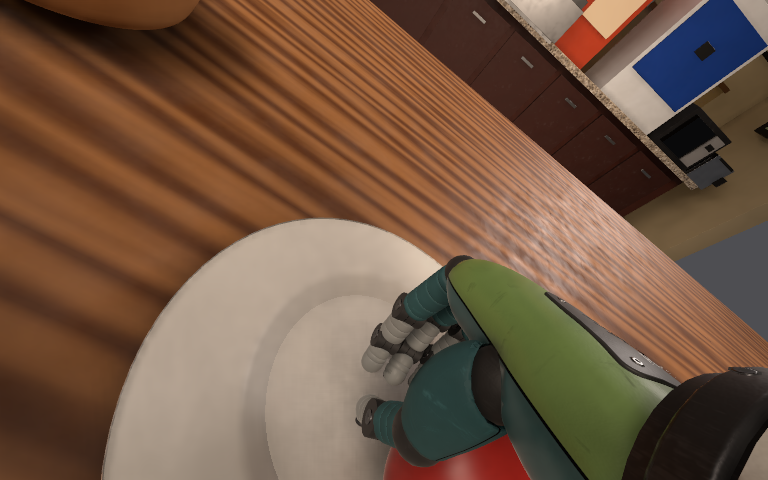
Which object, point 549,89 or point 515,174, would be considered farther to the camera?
point 549,89

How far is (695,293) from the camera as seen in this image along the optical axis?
3.505 ft

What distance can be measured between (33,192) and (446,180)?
42.6 cm

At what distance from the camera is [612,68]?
2.449 metres

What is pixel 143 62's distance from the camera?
0.270 metres

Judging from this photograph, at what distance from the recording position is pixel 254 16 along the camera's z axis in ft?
1.410

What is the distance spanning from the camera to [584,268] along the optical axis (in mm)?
594

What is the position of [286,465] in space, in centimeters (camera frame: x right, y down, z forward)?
(-5.1, 11.8, 16.2)

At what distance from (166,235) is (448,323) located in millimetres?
185

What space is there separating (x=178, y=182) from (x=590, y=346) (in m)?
0.258

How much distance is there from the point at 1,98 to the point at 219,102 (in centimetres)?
13.8

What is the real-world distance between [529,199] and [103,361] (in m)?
0.678

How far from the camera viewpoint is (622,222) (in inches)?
41.74

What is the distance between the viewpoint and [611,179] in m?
2.875

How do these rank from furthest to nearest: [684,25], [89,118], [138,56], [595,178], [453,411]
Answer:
[595,178] → [684,25] → [138,56] → [89,118] → [453,411]

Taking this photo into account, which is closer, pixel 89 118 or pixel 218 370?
pixel 218 370

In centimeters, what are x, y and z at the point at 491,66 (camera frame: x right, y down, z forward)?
(86.5, -139.7, 248.0)

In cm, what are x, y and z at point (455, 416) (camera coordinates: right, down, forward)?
(2.1, 5.2, 9.0)

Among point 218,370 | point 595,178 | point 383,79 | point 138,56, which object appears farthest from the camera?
point 595,178

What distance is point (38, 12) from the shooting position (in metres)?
0.239

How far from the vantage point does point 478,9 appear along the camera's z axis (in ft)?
7.425

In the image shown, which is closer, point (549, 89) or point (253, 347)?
point (253, 347)

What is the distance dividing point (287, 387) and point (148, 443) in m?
0.068
